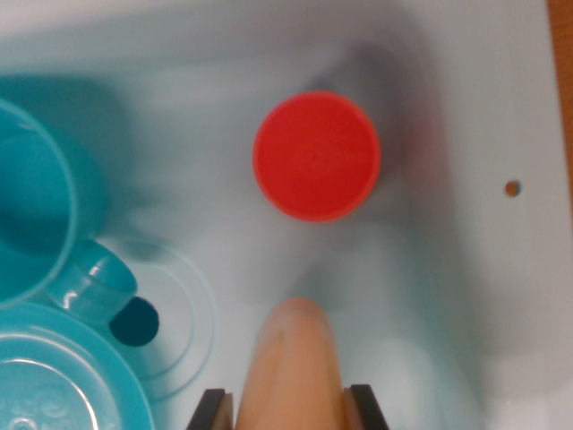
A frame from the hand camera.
What's the distance from my viewpoint to the pale blue sink at (224, 90)? (Unit: cm) No need to be exact. Digits only. 18
What's the distance from my viewpoint to the teal cup at (31, 207)? (Unit: cm) No need to be exact. Digits only. 19
What's the distance from my viewpoint to the teal plate at (63, 376)? (Unit: cm) No need to be exact. Digits only. 19
What's the distance from my viewpoint to the handle at (89, 282)? (Unit: cm) No need to be exact. Digits only. 15
What's the distance from my viewpoint to the spot at (61, 391)? (Unit: cm) No need to be exact. Digits only. 19
What's the distance from my viewpoint to the spot at (109, 55)? (Unit: cm) No need to be exact. Digits only. 15
What's the depth of the spot at (141, 107) in this frame? (Unit: cm) No need to be exact. Digits only. 18
